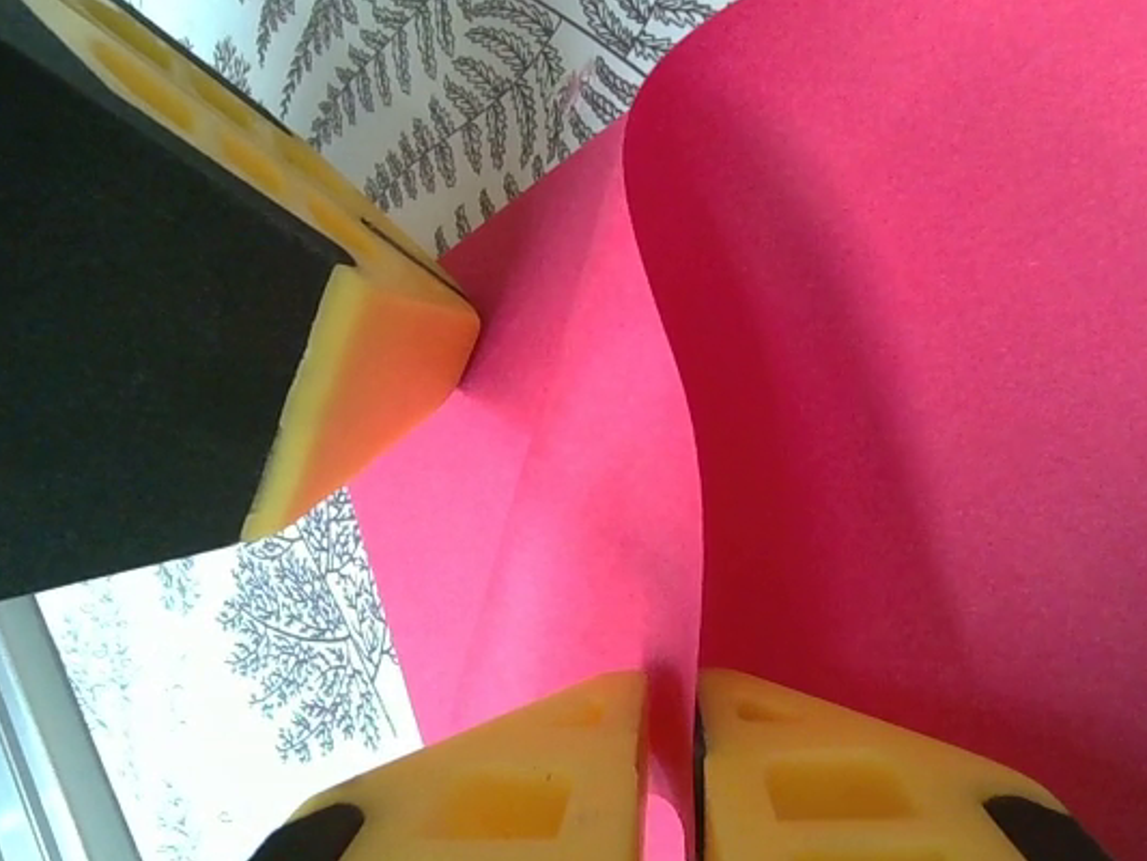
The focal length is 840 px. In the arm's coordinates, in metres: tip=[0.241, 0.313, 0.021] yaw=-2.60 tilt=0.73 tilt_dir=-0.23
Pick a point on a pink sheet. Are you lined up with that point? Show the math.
Pink sheet: at (980, 203)
Where the gripper would land if it went straight down: (710, 684)
Error right in the image ≈ 0.034 m
Error up in the image ≈ 0.053 m
Image right, in the arm's axes = (cos(yaw), sin(yaw)) = (cos(-2.60), sin(-2.60)) = (-0.857, -0.516)
Image up, in the arm's axes = (-sin(yaw), cos(yaw)) = (0.516, -0.857)
Move = error right * image right + error up * image up = 0.034 * (-0.857, -0.516) + 0.053 * (0.516, -0.857) = (-0.002, -0.063) m
New position = tip + move = (0.241, 0.313) + (-0.002, -0.063) = (0.239, 0.250) m
Length of the move = sqrt((-0.002)^2 + (-0.063)^2) = 0.063 m
Lined up (within 0.02 m)? 0.063 >= 0.02, so no
